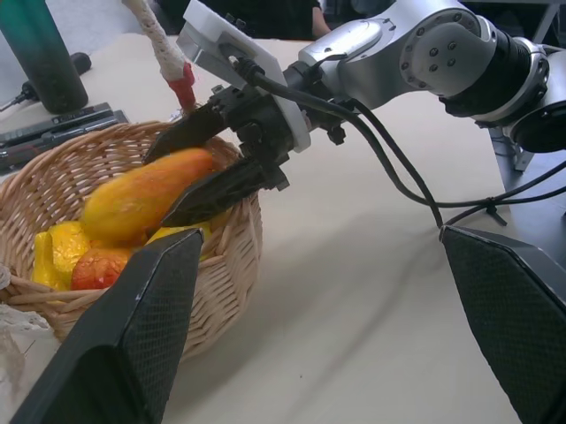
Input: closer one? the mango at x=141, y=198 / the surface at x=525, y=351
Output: the surface at x=525, y=351
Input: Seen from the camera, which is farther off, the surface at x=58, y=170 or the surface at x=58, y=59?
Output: the surface at x=58, y=59
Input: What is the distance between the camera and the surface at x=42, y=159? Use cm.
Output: ~27.6 cm
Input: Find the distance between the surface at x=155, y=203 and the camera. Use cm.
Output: ~25.2 cm
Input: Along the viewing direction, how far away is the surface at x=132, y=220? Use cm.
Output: ~25.1 cm
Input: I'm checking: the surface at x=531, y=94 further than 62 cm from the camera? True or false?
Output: false
